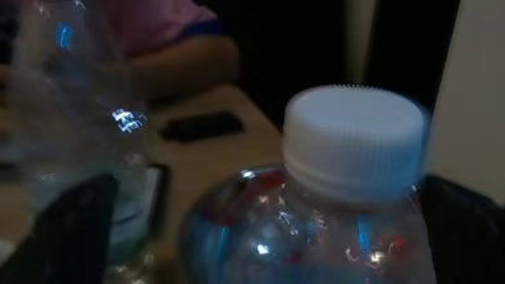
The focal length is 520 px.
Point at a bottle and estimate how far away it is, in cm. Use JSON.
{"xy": [79, 119], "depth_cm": 24.6}
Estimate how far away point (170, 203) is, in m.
0.438
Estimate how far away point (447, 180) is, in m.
0.096
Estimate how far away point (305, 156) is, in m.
0.110
